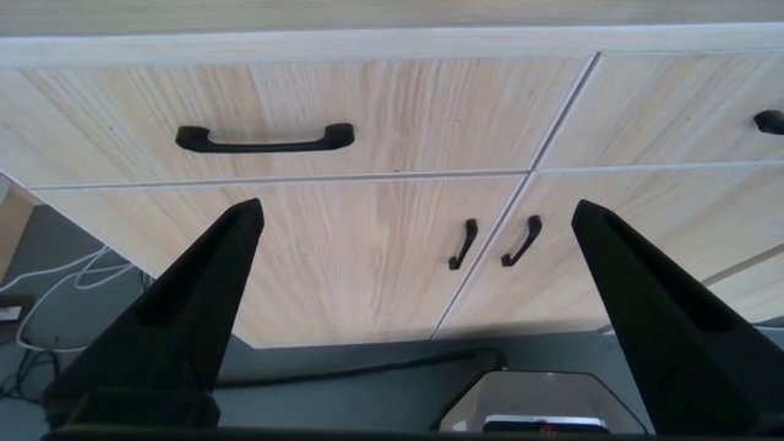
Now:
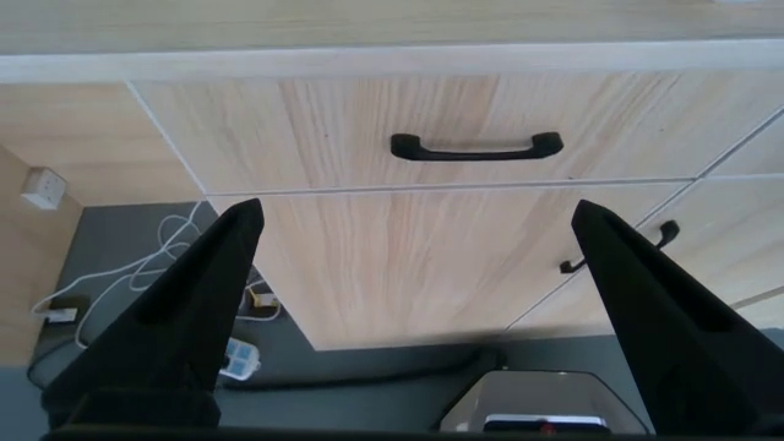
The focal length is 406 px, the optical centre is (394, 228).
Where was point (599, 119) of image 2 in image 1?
[383, 109]
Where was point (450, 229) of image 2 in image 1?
[306, 224]
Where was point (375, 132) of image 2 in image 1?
[159, 124]
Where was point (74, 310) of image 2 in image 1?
[18, 308]
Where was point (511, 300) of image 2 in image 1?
[422, 298]
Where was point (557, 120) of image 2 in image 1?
[341, 111]
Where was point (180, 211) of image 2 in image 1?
hidden
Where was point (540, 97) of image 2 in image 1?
[305, 87]
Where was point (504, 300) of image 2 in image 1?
[415, 297]
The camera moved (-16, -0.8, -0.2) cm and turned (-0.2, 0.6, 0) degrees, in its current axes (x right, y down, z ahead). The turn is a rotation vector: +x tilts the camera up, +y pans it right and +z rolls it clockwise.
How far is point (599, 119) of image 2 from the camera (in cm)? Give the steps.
Same point in image 1: (383, 109)
Lens distortion: small
Corrected for the turn = (383, 109) rotated by (0.2, -0.6, 0) degrees = (379, 107)
Parallax in x = 379 - 599 = -220 px
Pixels from centre = 379 - 394 = -15 px
Depth = (focal length × move right - pixels from centre × move ahead) / parallax = (406 × (-16) - (-15) × (-0.2)) / (-220) = (-6496 - 3) / (-220) = -6499 / (-220) = 29.5 cm
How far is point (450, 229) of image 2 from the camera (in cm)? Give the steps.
Same point in image 1: (306, 224)
Lens distortion: small
Corrected for the turn = (306, 224) rotated by (0.2, -0.6, 0) degrees = (302, 223)
Parallax in x = 302 - 450 = -148 px
Pixels from centre = 302 - 394 = -92 px
Depth = (focal length × move right - pixels from centre × move ahead) / parallax = (406 × (-16) - (-92) × (-0.2)) / (-148) = (-6496 - 18.4) / (-148) = -6514.4 / (-148) = 44.0 cm
